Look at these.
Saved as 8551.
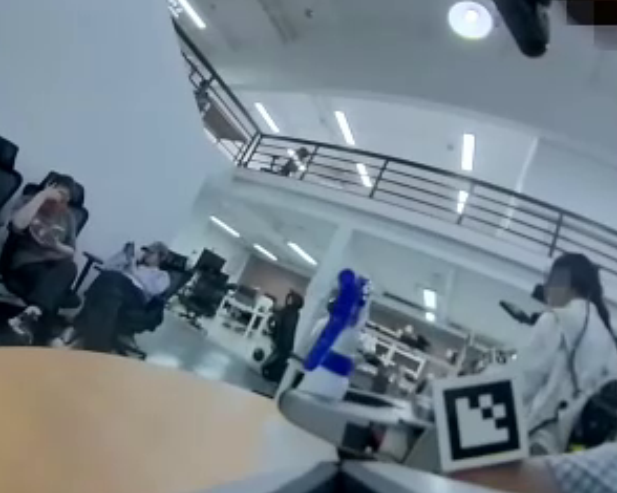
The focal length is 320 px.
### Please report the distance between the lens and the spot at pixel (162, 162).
Somewhere near 2.98 m.

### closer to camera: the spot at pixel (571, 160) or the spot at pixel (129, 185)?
The spot at pixel (129, 185) is closer to the camera.

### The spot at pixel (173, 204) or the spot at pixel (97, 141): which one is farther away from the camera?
It would be the spot at pixel (173, 204).

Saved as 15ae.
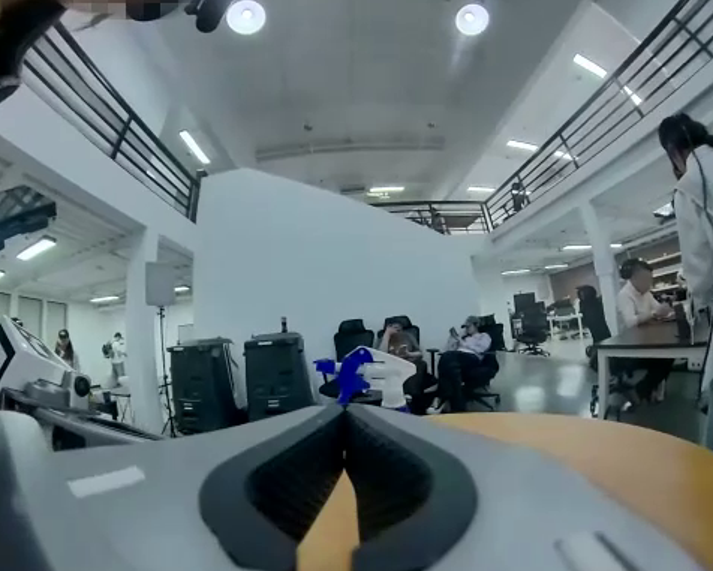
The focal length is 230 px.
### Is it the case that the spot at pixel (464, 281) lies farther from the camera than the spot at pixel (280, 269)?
yep

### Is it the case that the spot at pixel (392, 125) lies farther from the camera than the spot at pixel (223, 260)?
yep

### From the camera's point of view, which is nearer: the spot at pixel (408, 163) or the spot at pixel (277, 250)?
The spot at pixel (277, 250) is closest.

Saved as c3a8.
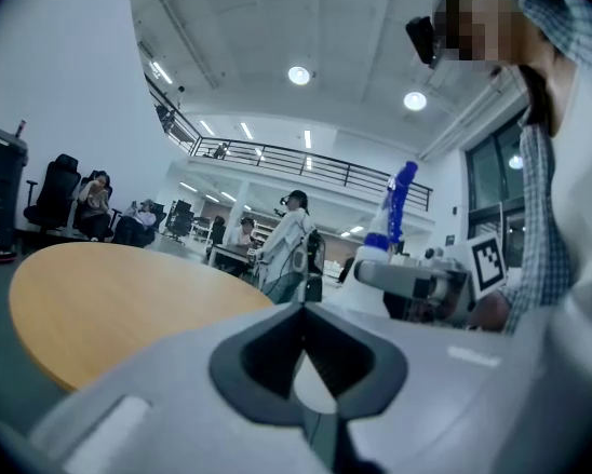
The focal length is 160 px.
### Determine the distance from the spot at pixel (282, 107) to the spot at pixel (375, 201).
About 5.09 m.

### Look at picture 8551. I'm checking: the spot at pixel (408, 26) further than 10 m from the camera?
nope

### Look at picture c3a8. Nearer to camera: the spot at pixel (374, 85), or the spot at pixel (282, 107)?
The nearer one is the spot at pixel (374, 85).

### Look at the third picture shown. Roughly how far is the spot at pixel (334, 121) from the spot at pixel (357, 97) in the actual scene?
My estimate is 1.30 m.

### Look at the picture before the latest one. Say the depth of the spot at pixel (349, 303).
Maybe 2.77 m.

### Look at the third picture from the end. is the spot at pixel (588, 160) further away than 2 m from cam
yep

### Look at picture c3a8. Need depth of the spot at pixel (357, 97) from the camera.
It's roughly 4.68 m from the lens.

